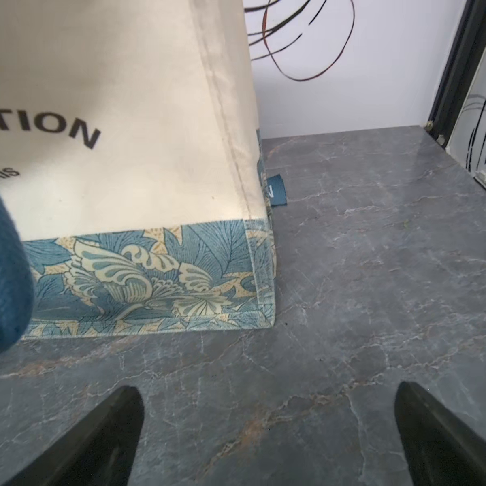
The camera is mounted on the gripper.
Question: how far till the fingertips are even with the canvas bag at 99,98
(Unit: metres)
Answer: ~0.065 metres

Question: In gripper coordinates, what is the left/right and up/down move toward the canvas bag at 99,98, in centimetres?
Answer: left: 7.3 centimetres, then up: 8.7 centimetres

